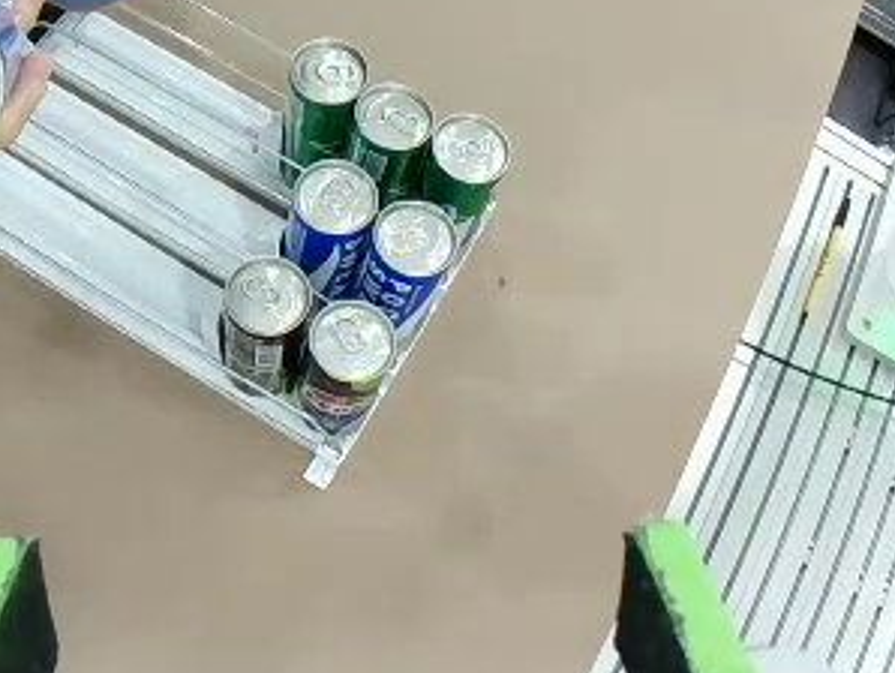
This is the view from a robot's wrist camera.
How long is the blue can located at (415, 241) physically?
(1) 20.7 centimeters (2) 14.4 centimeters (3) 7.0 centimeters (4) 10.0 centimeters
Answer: 3
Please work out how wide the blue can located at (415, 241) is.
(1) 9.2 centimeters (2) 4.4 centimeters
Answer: 2
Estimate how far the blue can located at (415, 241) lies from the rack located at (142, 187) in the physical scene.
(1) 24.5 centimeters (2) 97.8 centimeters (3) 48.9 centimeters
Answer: 1
